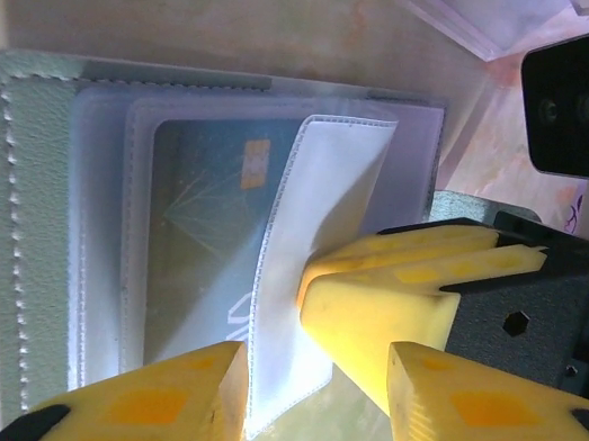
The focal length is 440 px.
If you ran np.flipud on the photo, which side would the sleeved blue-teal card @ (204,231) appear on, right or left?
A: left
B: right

A

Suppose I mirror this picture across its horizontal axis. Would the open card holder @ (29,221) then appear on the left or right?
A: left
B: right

A

